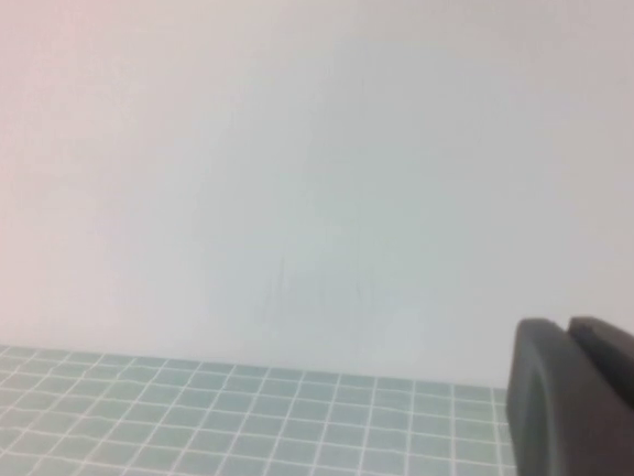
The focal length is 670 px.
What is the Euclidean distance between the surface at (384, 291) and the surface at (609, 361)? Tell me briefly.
~54.7 cm

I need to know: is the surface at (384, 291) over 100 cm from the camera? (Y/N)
N

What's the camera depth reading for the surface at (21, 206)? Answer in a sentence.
That's 70.0 cm.

